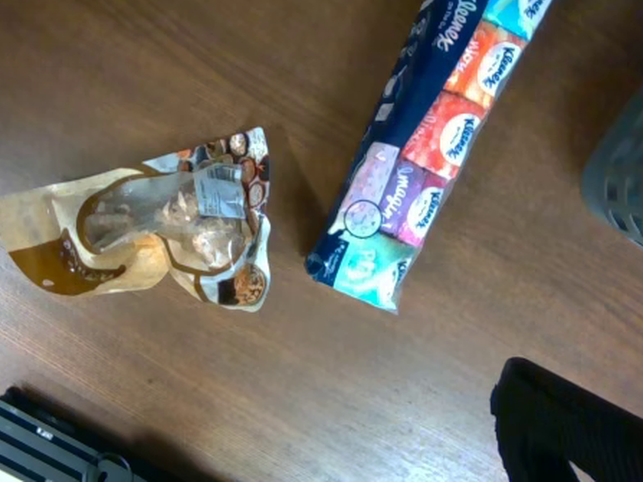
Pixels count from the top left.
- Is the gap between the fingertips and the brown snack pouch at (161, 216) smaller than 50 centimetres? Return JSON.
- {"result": true}
